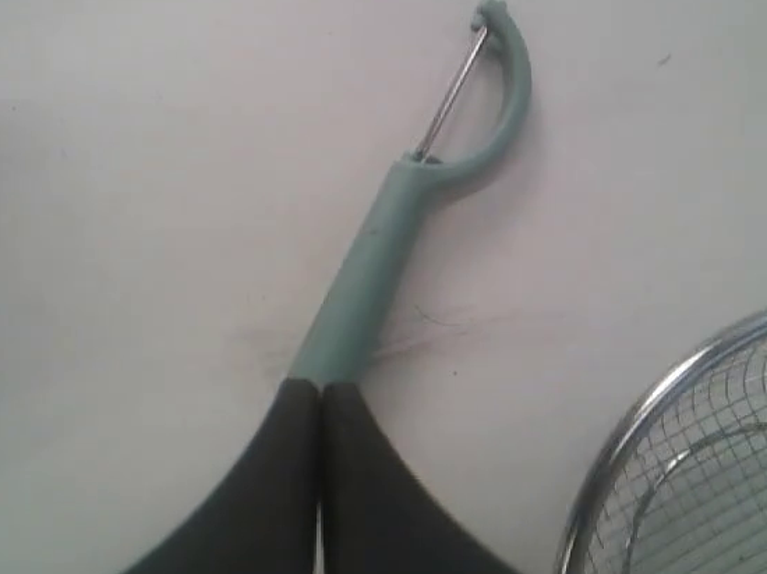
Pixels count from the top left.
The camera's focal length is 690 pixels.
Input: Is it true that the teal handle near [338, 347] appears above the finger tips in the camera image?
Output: yes
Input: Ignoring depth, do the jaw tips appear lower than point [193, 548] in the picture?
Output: no
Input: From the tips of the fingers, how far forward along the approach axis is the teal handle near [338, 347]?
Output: ~10.0 centimeters
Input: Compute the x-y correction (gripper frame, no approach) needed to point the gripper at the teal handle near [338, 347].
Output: 0.6 centimeters right and 3.5 centimeters down
